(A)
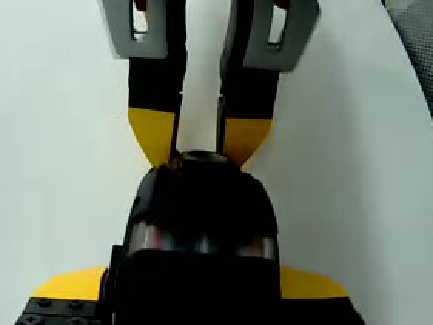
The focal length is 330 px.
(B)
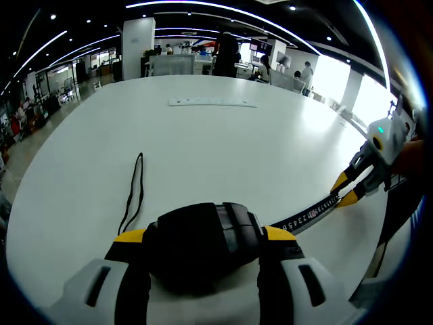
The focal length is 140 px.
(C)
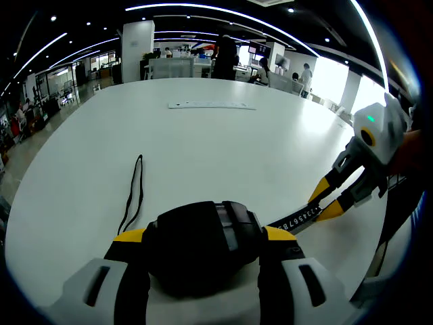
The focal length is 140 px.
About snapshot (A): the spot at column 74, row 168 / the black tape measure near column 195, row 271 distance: 11.5 cm
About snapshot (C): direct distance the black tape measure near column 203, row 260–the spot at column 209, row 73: 335.3 cm
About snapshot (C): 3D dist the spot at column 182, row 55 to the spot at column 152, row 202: 594.7 cm
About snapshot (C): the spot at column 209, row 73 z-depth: 268.9 cm
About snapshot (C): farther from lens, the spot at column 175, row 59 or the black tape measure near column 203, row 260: the spot at column 175, row 59
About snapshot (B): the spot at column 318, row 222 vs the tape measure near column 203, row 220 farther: the spot at column 318, row 222
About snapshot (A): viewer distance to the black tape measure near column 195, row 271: 7.9 cm
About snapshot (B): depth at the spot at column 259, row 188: 19.9 cm
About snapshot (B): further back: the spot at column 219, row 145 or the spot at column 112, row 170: the spot at column 219, row 145
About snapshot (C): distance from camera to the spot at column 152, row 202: 16.5 cm
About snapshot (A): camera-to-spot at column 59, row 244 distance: 14.8 cm
